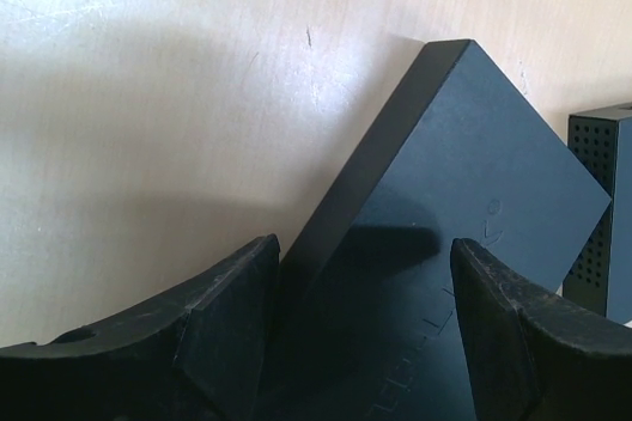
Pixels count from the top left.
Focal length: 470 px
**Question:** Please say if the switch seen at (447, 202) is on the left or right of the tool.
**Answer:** right

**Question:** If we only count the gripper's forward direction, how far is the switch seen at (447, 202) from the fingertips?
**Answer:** 0.014 metres

